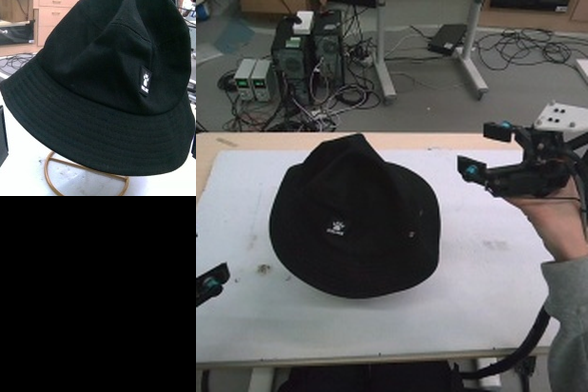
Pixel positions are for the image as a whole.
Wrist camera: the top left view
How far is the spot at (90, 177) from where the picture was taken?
37.3 cm.

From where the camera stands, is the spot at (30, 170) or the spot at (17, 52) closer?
The spot at (30, 170).

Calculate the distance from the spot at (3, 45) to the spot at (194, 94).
261.0 cm.

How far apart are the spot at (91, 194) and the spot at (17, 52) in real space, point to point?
305.0 cm.

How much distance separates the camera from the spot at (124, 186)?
36.6 cm.

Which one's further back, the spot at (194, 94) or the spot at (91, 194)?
The spot at (194, 94).

